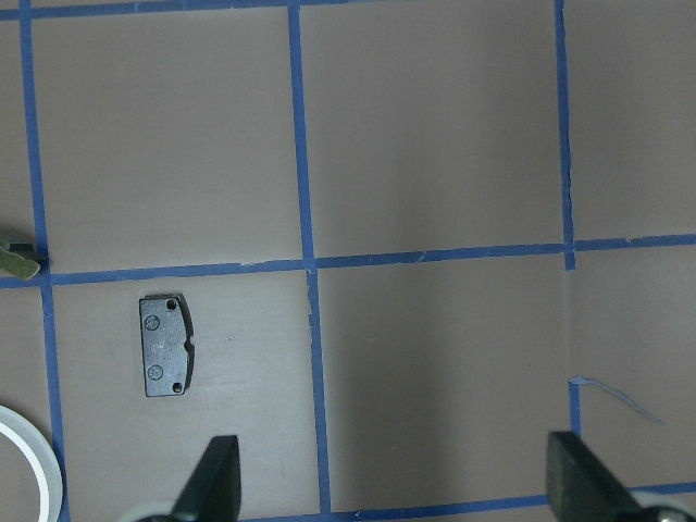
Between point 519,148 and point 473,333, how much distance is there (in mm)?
177

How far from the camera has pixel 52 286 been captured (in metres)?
0.458

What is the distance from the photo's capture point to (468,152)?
46.7 cm

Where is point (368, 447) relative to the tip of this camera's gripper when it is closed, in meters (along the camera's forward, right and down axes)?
(0.311, 0.004, 0.115)

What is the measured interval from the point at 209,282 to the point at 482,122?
0.291m

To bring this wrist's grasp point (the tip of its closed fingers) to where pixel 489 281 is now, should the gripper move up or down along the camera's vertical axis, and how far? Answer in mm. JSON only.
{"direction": "up", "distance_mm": 41}

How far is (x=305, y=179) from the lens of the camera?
0.463 metres

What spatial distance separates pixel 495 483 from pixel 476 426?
0.057m

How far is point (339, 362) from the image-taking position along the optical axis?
18.44 inches

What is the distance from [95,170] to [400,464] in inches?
15.37

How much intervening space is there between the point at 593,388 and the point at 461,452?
0.139 metres

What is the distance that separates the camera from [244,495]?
46.9 centimetres

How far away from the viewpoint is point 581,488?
0.123 metres

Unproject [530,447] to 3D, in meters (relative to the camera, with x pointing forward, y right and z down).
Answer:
(0.476, 0.169, 0.174)

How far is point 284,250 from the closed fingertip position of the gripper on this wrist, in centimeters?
32.0

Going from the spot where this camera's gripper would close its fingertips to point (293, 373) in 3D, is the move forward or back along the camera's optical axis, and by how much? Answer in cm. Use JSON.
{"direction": "forward", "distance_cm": 30.7}

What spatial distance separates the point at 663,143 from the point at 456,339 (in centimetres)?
26.9

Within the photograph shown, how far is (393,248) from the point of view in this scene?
467 millimetres

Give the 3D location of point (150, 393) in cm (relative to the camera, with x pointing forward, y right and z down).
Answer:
(45.4, -18.0, 11.7)

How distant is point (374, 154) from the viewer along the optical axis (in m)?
0.464

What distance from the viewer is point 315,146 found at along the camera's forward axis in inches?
18.19

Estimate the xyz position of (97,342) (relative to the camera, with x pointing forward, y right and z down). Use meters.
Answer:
(0.460, -0.232, 0.072)
